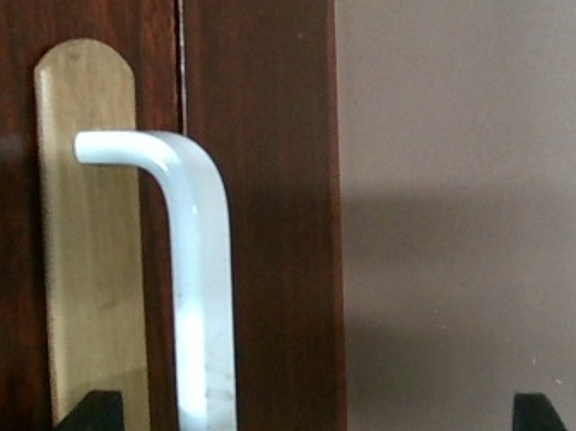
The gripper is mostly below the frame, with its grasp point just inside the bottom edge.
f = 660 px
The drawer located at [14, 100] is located 10.3cm from the end effector's fingertips.
